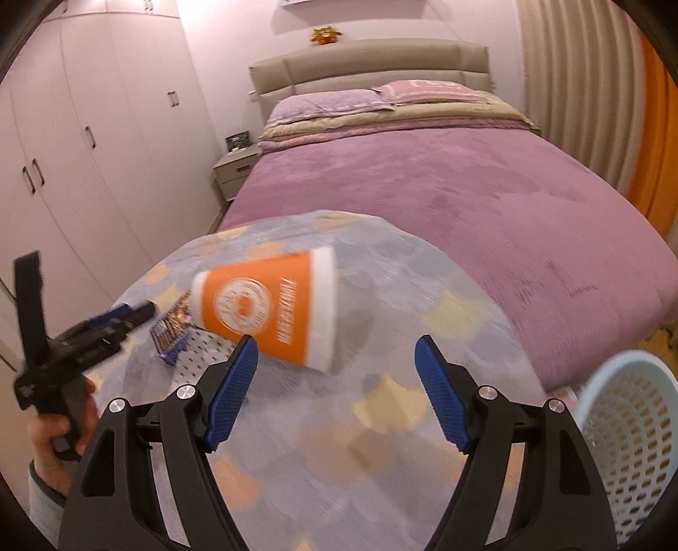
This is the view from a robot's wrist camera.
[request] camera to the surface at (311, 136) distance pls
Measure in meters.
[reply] 1.261 m
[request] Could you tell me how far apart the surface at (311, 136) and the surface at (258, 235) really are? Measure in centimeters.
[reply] 114.8 cm
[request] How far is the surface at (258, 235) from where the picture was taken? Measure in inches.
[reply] 13.7 in
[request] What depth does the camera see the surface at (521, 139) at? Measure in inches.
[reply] 40.3 in
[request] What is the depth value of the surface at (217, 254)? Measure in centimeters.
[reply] 33.6 cm
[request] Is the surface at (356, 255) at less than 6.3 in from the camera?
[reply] no
